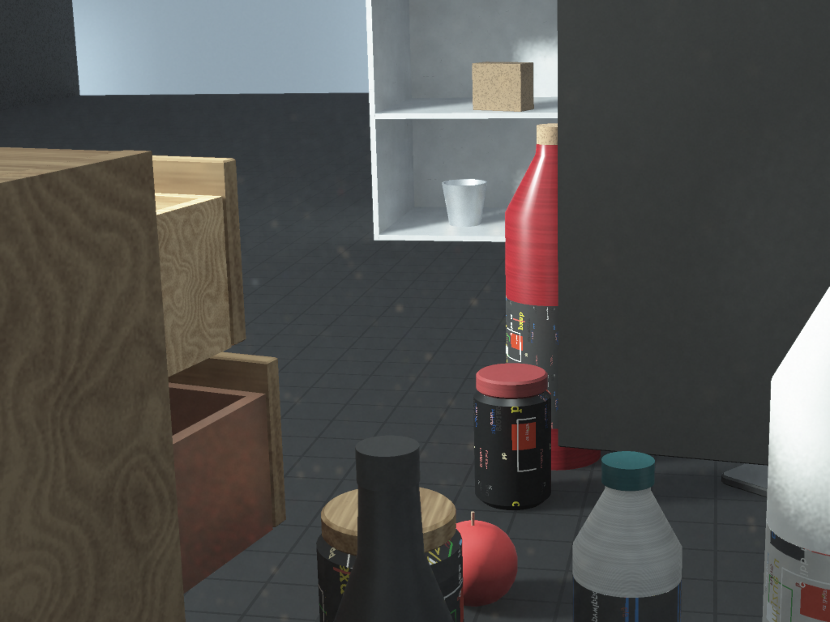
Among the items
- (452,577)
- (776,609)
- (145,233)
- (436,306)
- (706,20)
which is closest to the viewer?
(145,233)

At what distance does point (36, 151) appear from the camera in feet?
2.093

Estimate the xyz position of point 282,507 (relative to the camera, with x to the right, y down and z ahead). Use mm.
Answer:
(-78, 115, 804)

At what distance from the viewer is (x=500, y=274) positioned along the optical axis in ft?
6.862

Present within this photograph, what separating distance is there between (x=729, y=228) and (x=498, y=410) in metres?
0.350

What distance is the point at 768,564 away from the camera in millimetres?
731

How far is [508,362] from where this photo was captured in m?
1.271

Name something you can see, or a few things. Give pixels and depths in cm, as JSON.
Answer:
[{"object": "bottle", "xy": [626, 550], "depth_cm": 76.6}]

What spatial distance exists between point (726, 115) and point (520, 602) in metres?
0.386

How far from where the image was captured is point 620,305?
2.887ft

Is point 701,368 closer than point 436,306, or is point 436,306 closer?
point 701,368

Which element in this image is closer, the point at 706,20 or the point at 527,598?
the point at 706,20

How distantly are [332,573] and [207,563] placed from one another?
72 mm

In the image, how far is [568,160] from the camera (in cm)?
86.9

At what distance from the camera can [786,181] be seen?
82.7 centimetres

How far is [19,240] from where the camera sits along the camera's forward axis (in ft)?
1.789

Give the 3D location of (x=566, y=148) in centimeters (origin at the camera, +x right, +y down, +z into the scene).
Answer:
(9.5, -10.3, 86.8)

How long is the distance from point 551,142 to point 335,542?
21.98 inches
